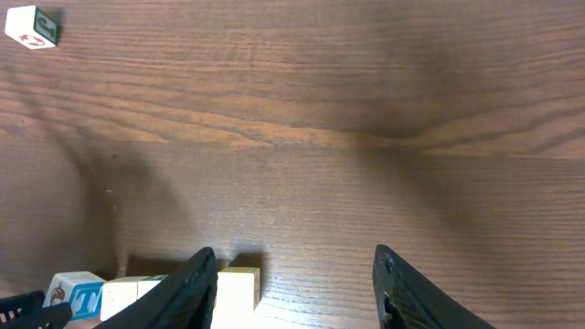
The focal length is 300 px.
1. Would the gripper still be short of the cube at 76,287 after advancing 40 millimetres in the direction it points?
yes
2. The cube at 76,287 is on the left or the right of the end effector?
My answer: left.
